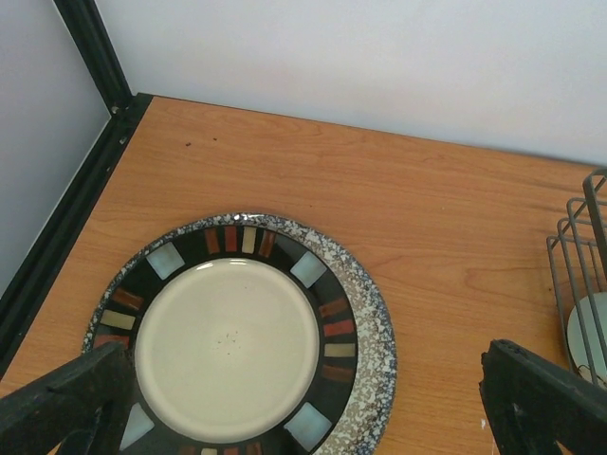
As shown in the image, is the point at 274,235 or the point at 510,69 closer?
the point at 274,235

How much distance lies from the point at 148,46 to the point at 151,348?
37.1cm

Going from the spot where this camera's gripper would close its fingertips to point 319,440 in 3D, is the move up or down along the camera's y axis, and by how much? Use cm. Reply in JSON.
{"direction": "down", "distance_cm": 12.6}

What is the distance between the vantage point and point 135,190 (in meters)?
0.43

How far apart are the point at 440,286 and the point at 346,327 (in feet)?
0.42

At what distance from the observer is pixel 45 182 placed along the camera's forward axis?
440 millimetres

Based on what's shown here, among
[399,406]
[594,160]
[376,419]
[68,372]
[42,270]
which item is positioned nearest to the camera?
[68,372]

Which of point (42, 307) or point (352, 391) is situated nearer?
point (352, 391)

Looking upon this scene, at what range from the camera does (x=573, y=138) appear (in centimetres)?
47.4

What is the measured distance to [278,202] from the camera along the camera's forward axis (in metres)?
0.43

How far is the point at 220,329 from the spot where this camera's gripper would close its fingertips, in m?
0.26

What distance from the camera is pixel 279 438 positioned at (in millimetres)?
285

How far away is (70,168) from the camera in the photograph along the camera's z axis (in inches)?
18.85

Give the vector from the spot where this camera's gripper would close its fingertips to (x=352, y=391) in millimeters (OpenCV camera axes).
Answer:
(42, 101, 211)

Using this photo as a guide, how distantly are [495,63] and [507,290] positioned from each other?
0.820ft

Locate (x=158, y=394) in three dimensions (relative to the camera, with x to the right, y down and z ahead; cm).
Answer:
(-11.6, 13.6, 30.2)

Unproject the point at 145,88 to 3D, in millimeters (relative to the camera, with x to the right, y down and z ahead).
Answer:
(-221, -200, 525)

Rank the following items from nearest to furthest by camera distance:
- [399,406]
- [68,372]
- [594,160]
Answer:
[68,372], [399,406], [594,160]

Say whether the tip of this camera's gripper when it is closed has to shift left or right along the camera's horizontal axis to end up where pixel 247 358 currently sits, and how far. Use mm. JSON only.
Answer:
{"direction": "left", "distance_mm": 48}

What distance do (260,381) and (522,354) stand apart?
271 mm

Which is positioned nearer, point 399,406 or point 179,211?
point 399,406

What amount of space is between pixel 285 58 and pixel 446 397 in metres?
0.41

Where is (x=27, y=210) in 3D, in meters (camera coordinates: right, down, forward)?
(-0.311, -0.020, 0.419)

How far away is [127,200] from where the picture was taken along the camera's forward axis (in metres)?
0.42

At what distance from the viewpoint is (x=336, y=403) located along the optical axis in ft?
0.97

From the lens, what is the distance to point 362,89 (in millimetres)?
464

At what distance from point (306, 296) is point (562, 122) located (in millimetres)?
391
